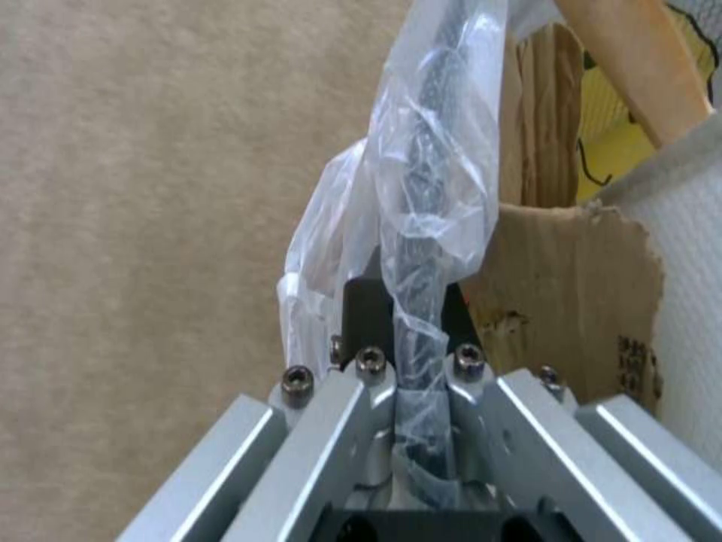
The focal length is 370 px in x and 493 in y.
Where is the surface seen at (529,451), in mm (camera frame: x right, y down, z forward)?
(36, 29, 78)

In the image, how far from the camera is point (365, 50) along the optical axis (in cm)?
51.3

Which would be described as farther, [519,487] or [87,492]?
[87,492]

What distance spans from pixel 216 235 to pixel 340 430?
35.5 cm

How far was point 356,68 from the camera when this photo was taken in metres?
0.499

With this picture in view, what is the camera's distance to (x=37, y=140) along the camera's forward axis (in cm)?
39.2

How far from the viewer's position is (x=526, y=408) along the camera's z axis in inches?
3.17

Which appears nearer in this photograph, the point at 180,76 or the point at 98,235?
the point at 98,235

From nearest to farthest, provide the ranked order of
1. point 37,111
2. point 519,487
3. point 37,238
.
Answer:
point 519,487 < point 37,238 < point 37,111

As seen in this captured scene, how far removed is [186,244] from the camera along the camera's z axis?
1.266 feet

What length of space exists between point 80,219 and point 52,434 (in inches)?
6.28

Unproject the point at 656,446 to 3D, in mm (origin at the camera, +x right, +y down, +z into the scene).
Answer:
(58, 25, 71)

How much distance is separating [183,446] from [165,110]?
0.288 m

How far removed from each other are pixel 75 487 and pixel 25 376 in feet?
0.296

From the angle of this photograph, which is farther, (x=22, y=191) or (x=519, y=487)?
(x=22, y=191)

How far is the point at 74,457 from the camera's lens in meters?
0.312

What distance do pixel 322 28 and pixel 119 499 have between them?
0.475 metres

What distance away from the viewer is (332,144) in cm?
45.3

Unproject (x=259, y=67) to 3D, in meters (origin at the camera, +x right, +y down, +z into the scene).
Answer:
(-0.129, -0.200, 0.471)

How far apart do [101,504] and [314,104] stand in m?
0.384

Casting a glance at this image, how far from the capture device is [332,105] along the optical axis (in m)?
0.473

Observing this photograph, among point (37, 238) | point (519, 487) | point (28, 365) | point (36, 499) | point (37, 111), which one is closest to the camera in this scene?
point (519, 487)

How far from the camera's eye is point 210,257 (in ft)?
1.267
